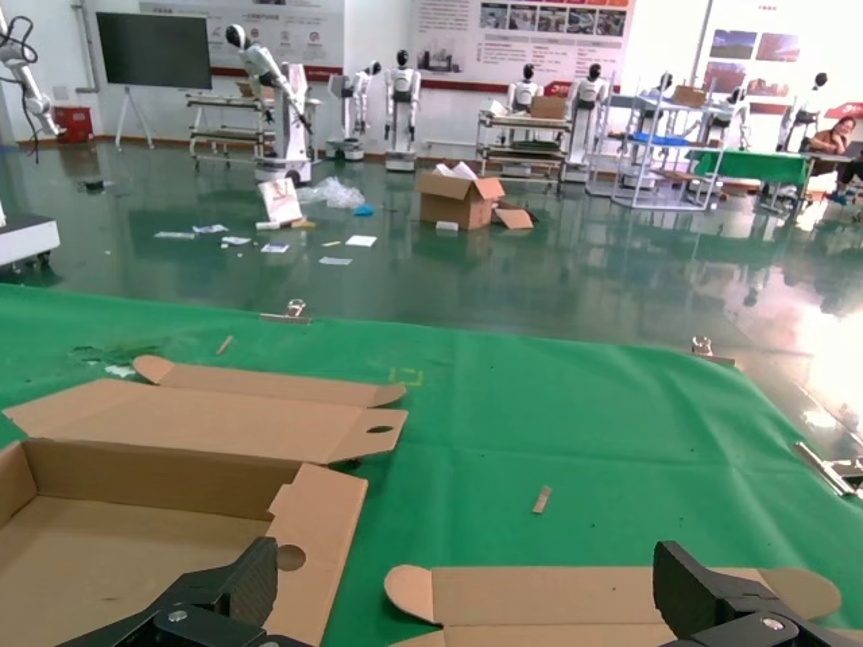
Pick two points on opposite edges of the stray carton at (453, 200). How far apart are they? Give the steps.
Real size ≈ 55.4 cm
Edge pixels: (421, 198), (491, 204)
Size in the image = √((491 − 421)² + (204 − 198)²) = 70 px
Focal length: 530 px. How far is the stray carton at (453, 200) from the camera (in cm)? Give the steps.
Depth = focal length × real size / size in the image = 530 × 55.4 / 70 = 419.5 cm
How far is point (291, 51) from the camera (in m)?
5.736
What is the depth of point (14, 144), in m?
5.675
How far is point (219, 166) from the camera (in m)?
5.683
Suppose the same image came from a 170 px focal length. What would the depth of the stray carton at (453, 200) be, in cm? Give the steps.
Depth = focal length × real size / size in the image = 170 × 55.4 / 70 = 134.5 cm
